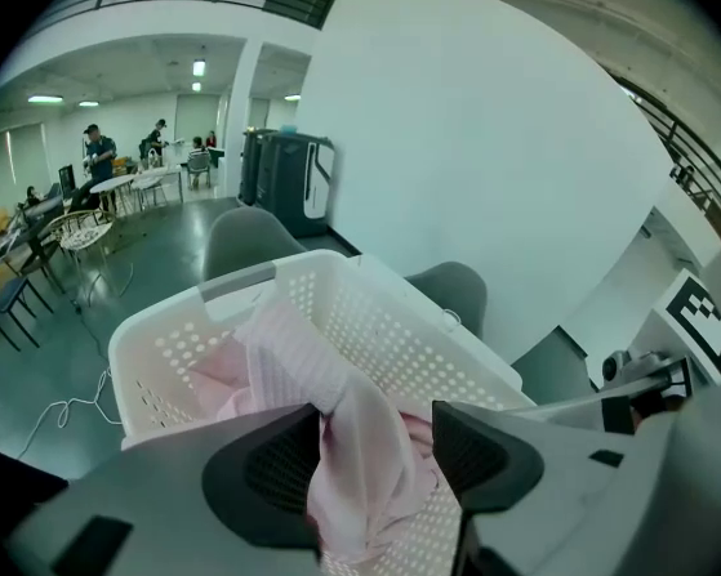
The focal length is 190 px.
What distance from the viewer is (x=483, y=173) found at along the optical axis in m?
1.036

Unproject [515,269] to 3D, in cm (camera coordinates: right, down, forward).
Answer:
(99.5, -13.8, 104.7)

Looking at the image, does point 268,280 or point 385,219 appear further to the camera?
point 385,219

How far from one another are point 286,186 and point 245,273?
1.946 metres

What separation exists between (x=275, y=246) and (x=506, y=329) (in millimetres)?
1522

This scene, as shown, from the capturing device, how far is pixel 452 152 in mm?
1136

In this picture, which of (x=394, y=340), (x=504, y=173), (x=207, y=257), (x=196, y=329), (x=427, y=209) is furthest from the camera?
(x=427, y=209)

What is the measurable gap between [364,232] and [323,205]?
60.1 centimetres

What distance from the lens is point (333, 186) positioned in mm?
2135

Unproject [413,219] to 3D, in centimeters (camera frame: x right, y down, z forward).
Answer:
(42.4, -56.7, 153.1)

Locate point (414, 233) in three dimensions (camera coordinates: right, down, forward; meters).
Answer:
(0.442, -0.456, 1.560)

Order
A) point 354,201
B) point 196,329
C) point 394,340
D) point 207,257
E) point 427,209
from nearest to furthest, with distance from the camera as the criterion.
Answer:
point 196,329 → point 394,340 → point 207,257 → point 427,209 → point 354,201

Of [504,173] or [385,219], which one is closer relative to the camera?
[504,173]

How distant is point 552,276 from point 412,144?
4.507ft

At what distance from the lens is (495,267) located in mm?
1141

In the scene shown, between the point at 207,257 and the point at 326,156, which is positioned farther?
the point at 326,156

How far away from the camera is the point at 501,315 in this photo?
46.67 inches

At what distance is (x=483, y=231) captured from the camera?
3.765ft

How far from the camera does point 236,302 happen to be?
7.37 inches

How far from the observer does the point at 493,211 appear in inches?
41.80

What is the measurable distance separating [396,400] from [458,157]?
4.913 feet

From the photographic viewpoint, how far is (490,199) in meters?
1.050

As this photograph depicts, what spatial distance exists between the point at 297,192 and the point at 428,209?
4.229 feet
